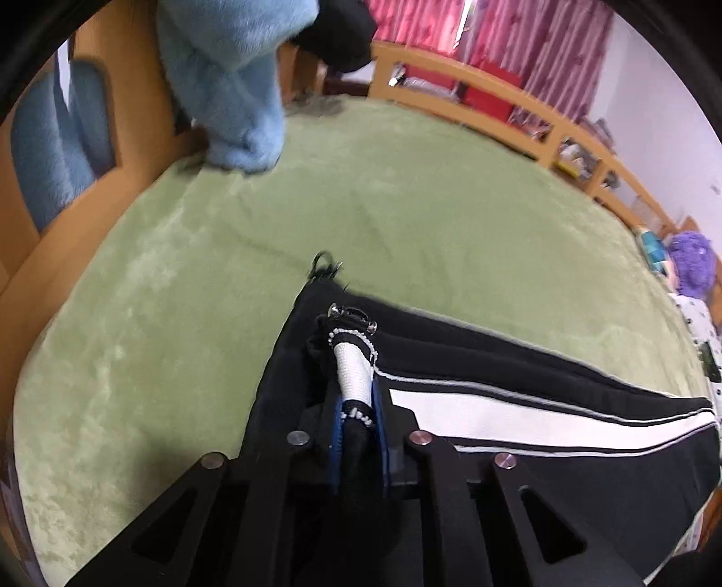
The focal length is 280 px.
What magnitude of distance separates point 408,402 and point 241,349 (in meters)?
0.113

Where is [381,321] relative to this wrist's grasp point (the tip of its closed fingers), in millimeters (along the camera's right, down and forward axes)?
(17, -29, 57)

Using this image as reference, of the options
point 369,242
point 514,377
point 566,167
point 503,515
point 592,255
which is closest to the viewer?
point 503,515

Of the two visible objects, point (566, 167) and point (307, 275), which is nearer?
point (307, 275)

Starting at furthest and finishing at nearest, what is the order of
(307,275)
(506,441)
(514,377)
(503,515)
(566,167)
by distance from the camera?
1. (566,167)
2. (307,275)
3. (514,377)
4. (506,441)
5. (503,515)

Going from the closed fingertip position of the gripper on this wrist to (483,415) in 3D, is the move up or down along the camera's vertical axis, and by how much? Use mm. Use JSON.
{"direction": "down", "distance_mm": 29}

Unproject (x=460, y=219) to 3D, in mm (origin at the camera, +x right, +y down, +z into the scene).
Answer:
(143, -129, 350)

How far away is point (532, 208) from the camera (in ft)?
1.550

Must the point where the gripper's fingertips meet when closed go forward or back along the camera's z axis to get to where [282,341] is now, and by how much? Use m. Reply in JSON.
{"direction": "forward", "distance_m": 0.045}

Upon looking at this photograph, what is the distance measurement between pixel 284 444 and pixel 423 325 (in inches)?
5.35

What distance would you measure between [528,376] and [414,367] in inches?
3.50

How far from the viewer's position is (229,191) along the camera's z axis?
28.9 cm

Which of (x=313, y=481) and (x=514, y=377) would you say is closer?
(x=313, y=481)

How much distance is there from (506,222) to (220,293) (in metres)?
0.417

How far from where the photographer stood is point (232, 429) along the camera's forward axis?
0.141m

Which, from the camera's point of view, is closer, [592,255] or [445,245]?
[445,245]

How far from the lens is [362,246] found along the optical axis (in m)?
0.269

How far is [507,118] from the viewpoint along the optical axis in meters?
1.457

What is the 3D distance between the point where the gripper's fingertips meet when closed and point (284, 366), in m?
0.054

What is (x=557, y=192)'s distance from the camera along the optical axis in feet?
2.060

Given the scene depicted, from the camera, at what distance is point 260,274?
0.220 metres

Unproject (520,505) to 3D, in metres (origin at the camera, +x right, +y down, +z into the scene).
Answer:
(0.039, 0.046, 0.046)

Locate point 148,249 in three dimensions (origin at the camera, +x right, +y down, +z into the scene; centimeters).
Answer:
(-20.3, -6.2, 21.0)

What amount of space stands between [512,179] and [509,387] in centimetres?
62.1

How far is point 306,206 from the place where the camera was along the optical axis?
297 mm

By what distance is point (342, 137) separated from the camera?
48.5 cm

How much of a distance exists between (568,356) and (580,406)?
85 millimetres
